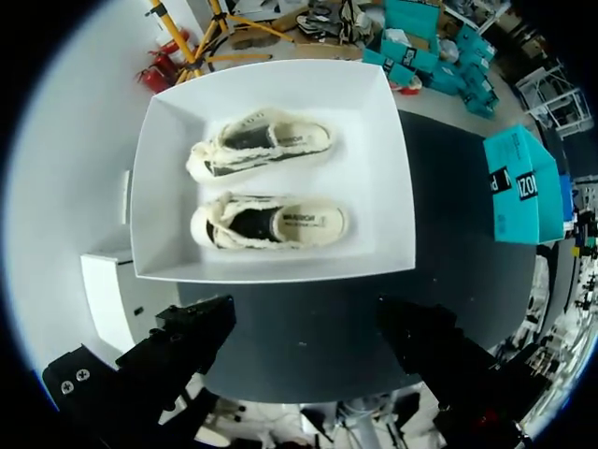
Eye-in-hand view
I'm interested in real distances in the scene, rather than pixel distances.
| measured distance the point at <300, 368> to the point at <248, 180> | 397 millimetres |
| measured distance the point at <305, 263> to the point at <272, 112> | 239 millimetres |
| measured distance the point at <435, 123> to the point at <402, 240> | 349 millimetres |
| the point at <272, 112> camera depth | 257 millimetres |
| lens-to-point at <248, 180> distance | 341 millimetres |
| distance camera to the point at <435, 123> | 346 millimetres |
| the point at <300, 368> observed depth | 349 millimetres |
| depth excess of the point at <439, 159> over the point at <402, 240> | 110 millimetres |
